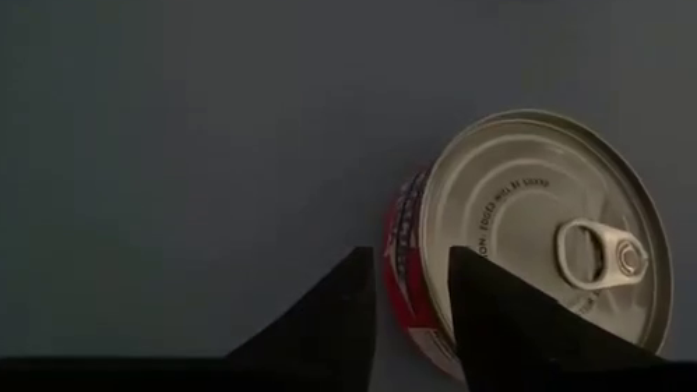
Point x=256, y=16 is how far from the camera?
about 156 millimetres
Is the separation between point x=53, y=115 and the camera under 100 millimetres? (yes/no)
no
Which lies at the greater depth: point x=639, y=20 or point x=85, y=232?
point x=639, y=20
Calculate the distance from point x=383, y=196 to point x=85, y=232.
about 87 millimetres
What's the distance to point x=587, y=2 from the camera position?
about 206 millimetres
